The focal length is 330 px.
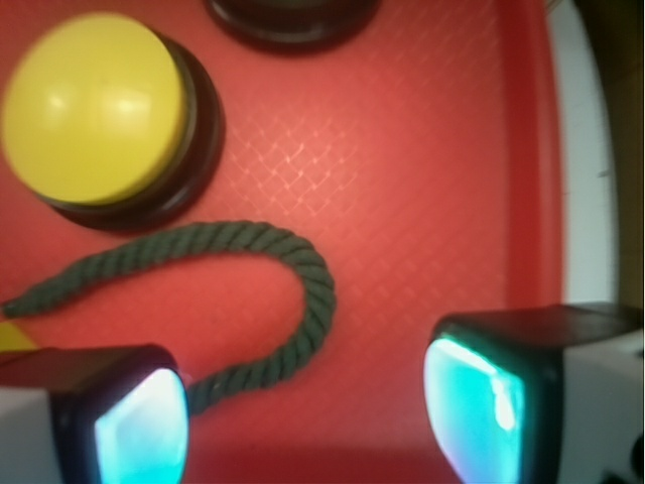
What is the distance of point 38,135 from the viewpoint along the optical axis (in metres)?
0.110

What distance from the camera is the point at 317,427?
144mm

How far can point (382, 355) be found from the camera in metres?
0.146

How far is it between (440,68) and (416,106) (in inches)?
0.93

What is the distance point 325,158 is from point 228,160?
0.043 metres

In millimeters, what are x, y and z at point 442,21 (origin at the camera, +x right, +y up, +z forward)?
(67, 110, 154)

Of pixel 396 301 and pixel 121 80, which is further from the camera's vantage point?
pixel 396 301

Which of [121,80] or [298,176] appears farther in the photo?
[298,176]

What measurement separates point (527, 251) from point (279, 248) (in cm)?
10.8

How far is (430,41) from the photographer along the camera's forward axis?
6.04 inches

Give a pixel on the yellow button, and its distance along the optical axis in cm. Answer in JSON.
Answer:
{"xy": [97, 105], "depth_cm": 11.1}

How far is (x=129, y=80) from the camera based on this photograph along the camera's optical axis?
111 mm

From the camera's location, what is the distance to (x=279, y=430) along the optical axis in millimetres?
143

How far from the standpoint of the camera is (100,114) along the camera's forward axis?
0.363 ft

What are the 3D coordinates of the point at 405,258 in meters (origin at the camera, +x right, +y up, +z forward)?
(0.044, -0.005, 0.148)

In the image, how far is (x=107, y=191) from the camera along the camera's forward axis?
0.374ft

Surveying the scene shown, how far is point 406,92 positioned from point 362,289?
9.3cm

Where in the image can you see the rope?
(319, 292)
